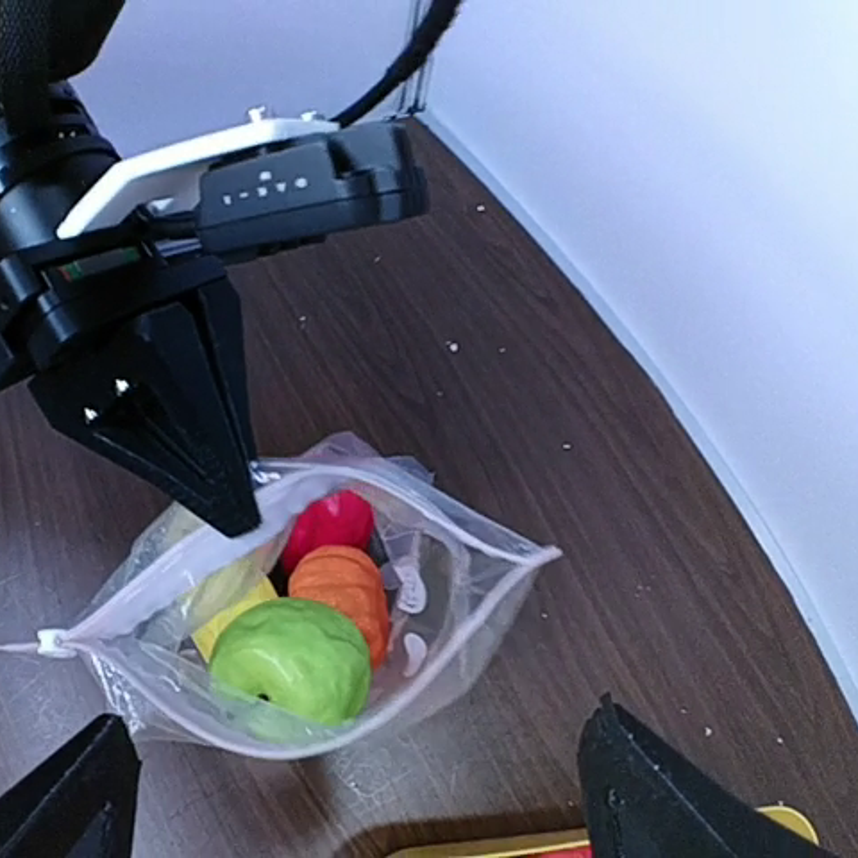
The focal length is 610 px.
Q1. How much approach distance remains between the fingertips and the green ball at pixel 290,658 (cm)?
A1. Something like 13.2 cm.

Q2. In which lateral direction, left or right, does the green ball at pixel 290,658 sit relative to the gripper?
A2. Easy: left.

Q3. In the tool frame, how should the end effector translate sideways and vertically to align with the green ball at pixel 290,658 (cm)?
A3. You'd move 2.9 cm to the left and 11.2 cm down.

